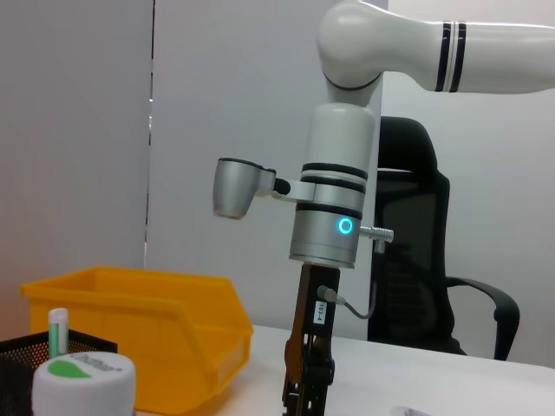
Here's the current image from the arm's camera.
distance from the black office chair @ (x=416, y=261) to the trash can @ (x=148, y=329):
1452 millimeters.
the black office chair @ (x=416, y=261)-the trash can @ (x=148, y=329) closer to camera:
The trash can.
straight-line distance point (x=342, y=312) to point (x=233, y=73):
443 millimeters.
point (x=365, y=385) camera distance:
643 millimeters.
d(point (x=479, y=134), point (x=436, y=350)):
1220 millimeters.
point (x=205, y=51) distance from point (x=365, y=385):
600 millimeters.
